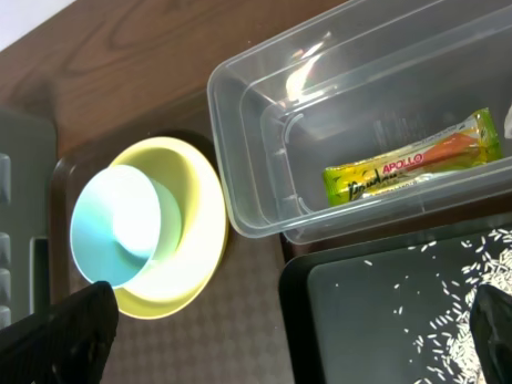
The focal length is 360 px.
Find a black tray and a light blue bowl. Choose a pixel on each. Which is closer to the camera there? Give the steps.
Black tray: at (352, 346), depth ≈ 29.3 cm
Light blue bowl: at (126, 208), depth ≈ 39.4 cm
Depths: 29.3 < 39.4
Closer to the camera: black tray
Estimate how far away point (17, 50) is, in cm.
56.0
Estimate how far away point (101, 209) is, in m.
0.378
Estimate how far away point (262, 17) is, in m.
0.386
